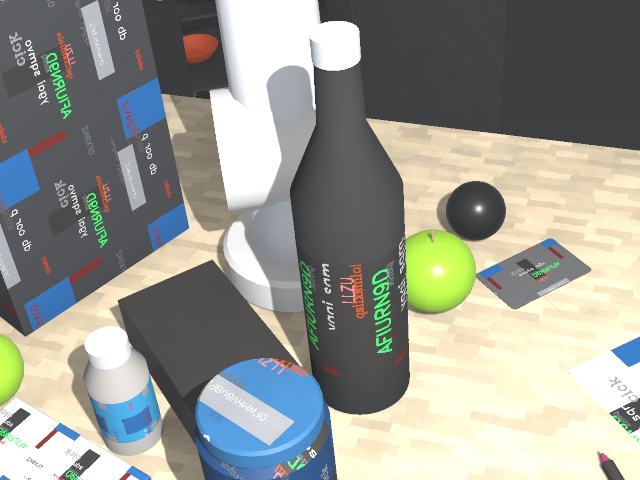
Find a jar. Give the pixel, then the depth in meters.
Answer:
(264, 424), 0.587 meters

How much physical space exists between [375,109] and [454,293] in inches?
55.35

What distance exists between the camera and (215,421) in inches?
23.31

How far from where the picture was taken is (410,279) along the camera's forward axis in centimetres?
80.3

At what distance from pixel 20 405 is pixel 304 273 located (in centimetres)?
21.4

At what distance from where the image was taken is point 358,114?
0.621 meters

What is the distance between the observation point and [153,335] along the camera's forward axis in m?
0.773

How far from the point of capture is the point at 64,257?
2.789ft

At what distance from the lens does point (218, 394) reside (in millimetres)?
608

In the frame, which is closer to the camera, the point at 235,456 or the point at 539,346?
the point at 235,456

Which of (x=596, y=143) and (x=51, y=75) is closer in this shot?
(x=51, y=75)

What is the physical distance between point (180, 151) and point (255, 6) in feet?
1.163

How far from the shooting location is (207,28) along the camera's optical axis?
7.507 feet

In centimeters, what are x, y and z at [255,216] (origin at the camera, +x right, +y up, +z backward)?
(-5.4, 2.0, -83.6)

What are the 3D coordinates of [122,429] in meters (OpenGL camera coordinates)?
(-0.143, -0.137, -0.727)

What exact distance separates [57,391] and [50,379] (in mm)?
16

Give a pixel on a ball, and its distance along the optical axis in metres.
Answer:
[475,210], 0.869 metres

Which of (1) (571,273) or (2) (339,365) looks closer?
(2) (339,365)

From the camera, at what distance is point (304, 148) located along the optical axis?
2.515 ft
